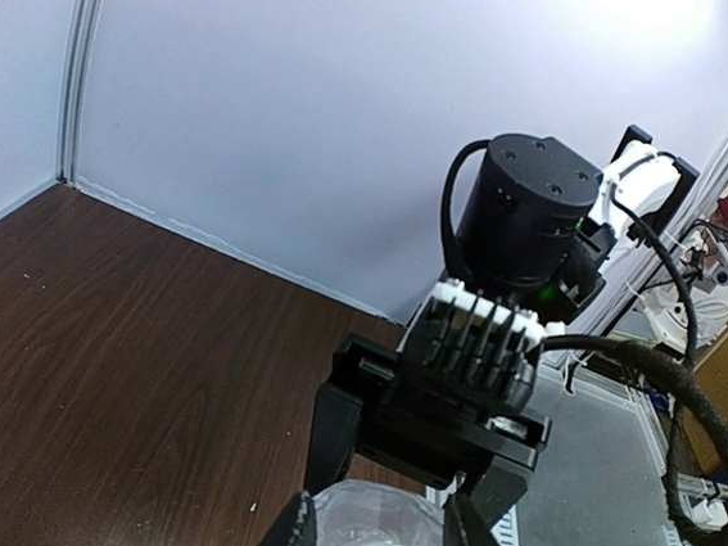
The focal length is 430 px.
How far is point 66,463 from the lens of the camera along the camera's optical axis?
0.31 m

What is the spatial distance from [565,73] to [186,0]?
54.4 centimetres

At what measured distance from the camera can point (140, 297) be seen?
0.52 metres

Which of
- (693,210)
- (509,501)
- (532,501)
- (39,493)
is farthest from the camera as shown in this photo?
(693,210)

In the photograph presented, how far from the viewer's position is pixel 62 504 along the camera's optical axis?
0.28 m

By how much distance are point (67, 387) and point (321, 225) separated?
17.08 inches

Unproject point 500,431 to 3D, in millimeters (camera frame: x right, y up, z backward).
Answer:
(55, -64, -161)

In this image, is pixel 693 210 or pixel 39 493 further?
pixel 693 210

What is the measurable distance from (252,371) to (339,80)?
39.9 centimetres

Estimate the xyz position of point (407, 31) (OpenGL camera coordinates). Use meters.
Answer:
(0.056, 0.318, -0.508)

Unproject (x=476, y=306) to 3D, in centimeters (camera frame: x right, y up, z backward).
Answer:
(3.4, -1.0, -12.6)

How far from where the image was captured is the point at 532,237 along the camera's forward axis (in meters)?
0.18

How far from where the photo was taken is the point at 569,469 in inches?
21.84

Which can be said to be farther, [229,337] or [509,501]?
[229,337]

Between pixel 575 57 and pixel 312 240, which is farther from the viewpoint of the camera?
pixel 312 240

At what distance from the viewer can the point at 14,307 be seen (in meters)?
0.41

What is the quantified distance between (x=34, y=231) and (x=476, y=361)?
0.66m

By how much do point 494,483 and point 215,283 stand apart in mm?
527

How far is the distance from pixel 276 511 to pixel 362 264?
0.42 meters

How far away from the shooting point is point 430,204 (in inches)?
24.82

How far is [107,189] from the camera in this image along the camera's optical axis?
690 millimetres

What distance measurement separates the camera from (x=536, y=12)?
467 mm

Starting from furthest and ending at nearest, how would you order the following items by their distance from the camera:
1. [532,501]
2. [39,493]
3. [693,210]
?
[693,210] → [532,501] → [39,493]
